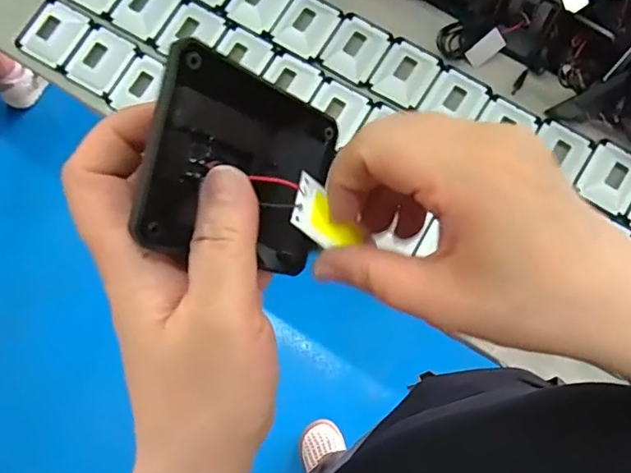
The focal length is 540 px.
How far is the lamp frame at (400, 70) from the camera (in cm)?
65.2
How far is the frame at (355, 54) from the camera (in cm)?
65.8
